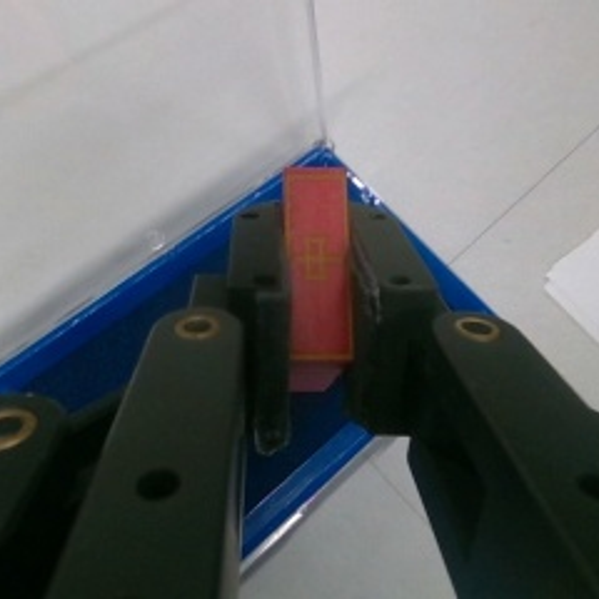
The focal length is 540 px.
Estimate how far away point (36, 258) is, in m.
0.180
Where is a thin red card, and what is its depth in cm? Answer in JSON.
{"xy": [315, 283], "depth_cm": 10.1}
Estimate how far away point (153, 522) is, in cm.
5.0
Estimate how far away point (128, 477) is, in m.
0.054
